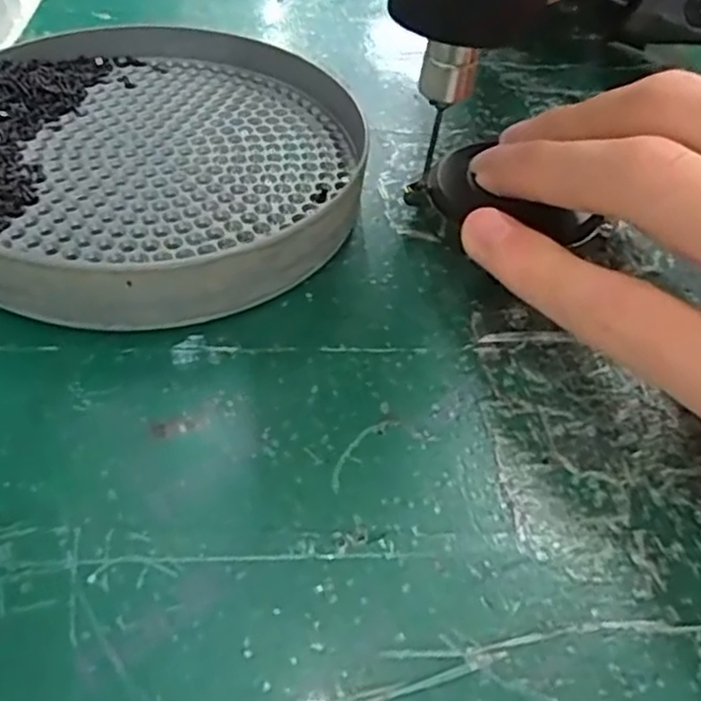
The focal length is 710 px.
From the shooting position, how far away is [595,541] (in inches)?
5.15

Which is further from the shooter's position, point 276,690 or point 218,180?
point 218,180

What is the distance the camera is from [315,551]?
12.3cm

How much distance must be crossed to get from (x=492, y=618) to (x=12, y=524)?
7.8 cm

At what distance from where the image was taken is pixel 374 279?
170 millimetres

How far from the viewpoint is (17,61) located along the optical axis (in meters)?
0.19

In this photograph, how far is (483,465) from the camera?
13.9cm

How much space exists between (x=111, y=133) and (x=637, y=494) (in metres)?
0.15

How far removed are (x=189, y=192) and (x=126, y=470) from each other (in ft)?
0.24

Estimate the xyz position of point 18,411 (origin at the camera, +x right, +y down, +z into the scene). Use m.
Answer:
(-0.063, 0.011, 0.133)

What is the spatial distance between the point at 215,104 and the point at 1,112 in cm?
5.9

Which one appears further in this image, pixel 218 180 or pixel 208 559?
pixel 218 180

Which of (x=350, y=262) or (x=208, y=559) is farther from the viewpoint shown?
(x=350, y=262)

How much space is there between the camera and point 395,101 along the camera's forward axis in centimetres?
22.7

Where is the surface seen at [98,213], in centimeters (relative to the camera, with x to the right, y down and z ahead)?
(-6.0, -3.3, 16.1)

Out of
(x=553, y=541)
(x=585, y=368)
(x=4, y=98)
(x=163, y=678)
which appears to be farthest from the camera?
(x=4, y=98)

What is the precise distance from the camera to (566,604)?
123mm

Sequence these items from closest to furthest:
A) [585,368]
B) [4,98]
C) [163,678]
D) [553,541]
[163,678] < [553,541] < [585,368] < [4,98]

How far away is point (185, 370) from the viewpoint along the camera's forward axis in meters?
0.14

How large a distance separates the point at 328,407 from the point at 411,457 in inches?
0.74

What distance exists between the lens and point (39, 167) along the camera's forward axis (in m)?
0.17

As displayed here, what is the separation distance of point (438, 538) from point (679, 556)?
0.134ft

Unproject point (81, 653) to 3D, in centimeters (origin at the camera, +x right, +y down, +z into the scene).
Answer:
(-4.0, 4.2, 10.9)
